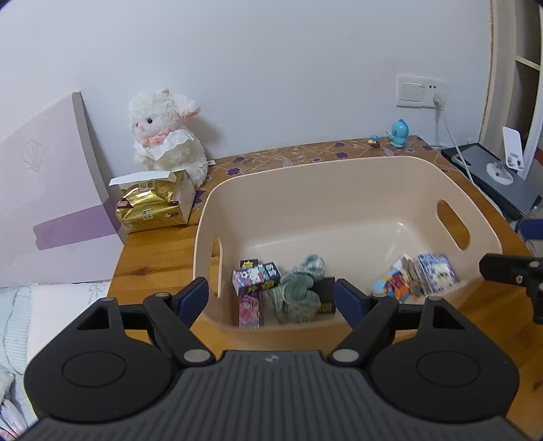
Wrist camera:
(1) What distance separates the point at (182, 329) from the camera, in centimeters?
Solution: about 7.2 cm
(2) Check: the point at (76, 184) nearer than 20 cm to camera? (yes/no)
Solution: no
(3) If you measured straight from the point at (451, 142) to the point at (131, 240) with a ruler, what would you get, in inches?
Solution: about 36.7 in
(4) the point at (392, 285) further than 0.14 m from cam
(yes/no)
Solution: yes
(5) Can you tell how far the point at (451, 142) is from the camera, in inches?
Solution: about 25.8 in
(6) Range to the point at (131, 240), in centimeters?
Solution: about 43.3 cm
